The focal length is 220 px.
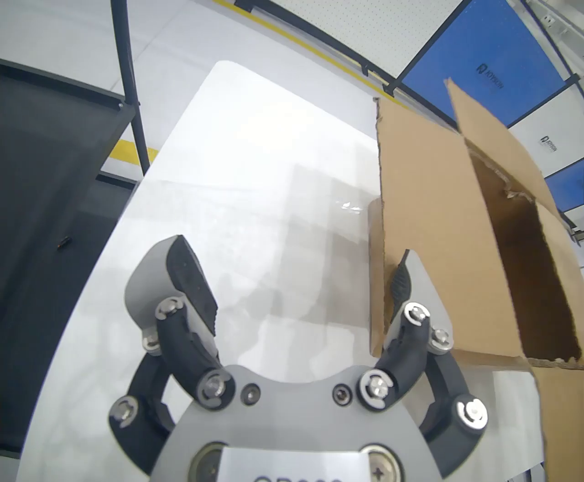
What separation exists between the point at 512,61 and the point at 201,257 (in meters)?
2.933

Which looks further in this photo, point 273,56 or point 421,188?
point 273,56

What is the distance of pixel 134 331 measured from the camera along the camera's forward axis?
180 mm

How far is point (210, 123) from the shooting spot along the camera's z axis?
0.962ft

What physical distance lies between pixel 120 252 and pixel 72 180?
12.94 inches

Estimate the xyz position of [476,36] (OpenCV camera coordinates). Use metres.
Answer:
(1.458, -1.672, 1.566)

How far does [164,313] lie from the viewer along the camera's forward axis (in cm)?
7.8

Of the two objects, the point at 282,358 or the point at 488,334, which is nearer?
the point at 488,334

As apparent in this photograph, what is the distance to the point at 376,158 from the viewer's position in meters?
0.434

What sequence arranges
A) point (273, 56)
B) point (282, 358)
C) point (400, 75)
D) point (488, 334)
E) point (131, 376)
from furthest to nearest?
point (400, 75) → point (273, 56) → point (282, 358) → point (131, 376) → point (488, 334)

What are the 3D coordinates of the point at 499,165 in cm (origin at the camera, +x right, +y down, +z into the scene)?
(26.0, -9.8, 26.5)

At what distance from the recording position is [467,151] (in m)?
0.227

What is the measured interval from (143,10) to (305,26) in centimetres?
116.9

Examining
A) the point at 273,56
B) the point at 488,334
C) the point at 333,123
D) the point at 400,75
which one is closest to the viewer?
the point at 488,334

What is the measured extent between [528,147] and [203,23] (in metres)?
3.586

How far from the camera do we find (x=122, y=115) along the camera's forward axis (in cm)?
45.1

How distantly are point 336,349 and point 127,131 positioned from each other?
1110 mm

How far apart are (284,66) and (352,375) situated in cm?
192.0

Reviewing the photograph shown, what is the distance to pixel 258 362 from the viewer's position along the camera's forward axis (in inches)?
8.41

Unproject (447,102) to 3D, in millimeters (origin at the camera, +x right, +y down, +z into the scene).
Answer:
(1518, -1403, 2097)

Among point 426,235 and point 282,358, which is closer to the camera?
point 426,235

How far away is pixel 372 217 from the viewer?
35.3cm

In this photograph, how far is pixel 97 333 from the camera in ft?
0.552
